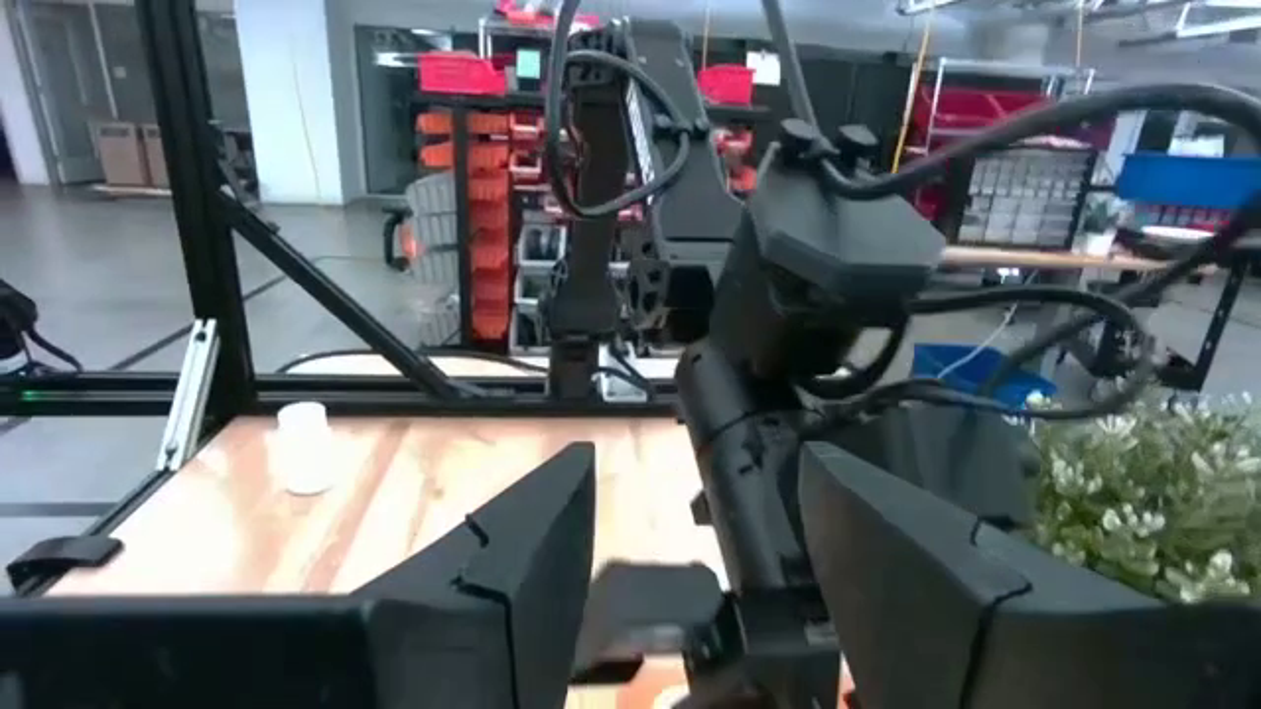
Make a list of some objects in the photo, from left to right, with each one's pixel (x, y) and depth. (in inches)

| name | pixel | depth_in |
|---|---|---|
| cardboard box | [121, 154] | 200.4 |
| white cup | [304, 463] | 20.9 |
| orange storage bin | [428, 123] | 97.9 |
| orange storage bin | [440, 154] | 99.0 |
| red plastic bin | [442, 71] | 92.0 |
| orange storage bin | [477, 123] | 94.9 |
| orange storage bin | [485, 154] | 96.3 |
| orange storage bin | [489, 215] | 100.3 |
| orange storage bin | [493, 188] | 98.4 |
| red plastic bin | [718, 83] | 87.9 |
| blue plastic bin | [1151, 178] | 105.2 |
| green plant | [1157, 499] | 9.3 |

